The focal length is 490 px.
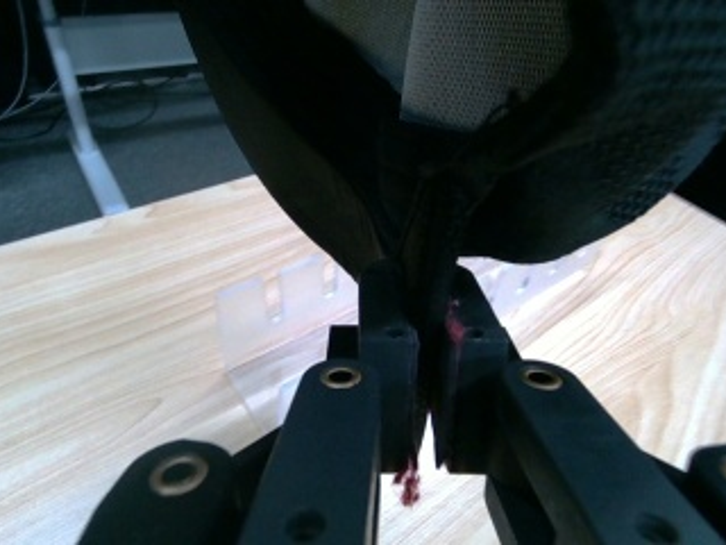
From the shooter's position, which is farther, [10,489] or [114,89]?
[114,89]

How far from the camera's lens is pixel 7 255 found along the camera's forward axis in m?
0.340

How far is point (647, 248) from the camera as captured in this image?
44.3 centimetres

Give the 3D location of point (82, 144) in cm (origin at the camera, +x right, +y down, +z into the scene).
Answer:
(-82.3, -37.6, 143.9)

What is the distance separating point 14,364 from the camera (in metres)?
0.282

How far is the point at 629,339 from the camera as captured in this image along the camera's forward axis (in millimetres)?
359

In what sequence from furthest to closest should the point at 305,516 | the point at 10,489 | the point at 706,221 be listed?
the point at 706,221 > the point at 10,489 > the point at 305,516

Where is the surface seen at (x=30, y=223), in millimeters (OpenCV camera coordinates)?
(-852, -125, 1253)

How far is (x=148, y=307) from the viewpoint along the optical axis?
0.323 meters

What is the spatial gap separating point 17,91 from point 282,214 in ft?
5.112

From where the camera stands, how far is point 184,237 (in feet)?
1.234

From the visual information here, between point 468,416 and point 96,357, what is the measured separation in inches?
10.81

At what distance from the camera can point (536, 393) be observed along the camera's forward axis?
0.228 ft

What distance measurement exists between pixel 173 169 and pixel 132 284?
1.275 metres

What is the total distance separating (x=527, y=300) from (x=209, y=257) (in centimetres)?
24.0

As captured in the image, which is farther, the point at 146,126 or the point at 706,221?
the point at 146,126

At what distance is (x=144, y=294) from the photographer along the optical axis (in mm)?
331

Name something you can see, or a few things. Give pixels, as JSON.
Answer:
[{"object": "clear plastic rack", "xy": [280, 312]}]
